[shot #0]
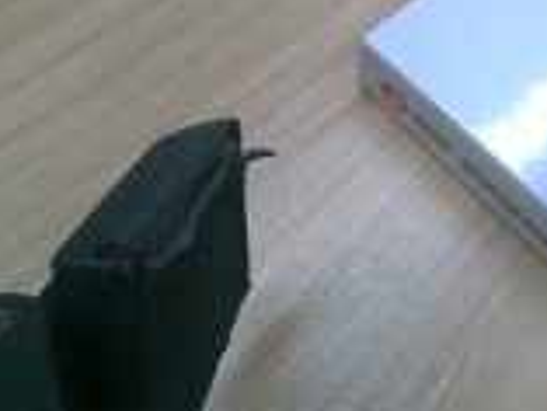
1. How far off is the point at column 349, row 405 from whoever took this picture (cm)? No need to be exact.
About 12 cm.
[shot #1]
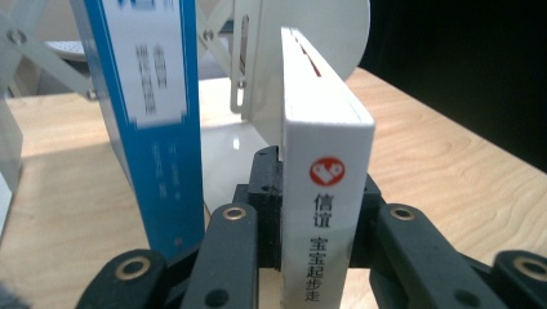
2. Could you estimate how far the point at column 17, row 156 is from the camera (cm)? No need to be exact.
About 21 cm.
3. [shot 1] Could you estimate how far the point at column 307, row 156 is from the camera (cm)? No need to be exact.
About 6 cm.
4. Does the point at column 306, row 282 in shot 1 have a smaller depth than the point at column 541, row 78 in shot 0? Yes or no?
Yes.
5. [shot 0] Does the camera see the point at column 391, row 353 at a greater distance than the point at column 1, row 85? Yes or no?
No.
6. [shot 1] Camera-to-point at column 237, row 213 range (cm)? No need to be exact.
About 7 cm.
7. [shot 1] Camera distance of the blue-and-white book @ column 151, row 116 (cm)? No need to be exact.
About 10 cm.
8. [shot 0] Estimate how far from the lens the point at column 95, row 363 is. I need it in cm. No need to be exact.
About 7 cm.
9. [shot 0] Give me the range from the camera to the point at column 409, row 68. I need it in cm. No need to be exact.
About 13 cm.
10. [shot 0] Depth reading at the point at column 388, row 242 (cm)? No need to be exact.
About 13 cm.
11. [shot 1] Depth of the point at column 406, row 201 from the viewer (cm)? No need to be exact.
About 26 cm.
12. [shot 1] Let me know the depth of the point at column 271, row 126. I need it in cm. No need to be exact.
About 28 cm.
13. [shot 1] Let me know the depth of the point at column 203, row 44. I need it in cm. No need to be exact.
About 26 cm.
